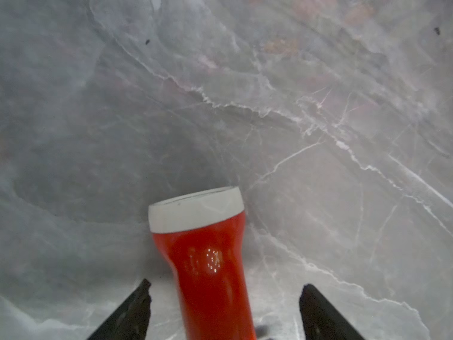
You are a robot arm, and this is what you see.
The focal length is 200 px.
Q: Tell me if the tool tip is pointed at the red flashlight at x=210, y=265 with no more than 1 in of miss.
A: Yes
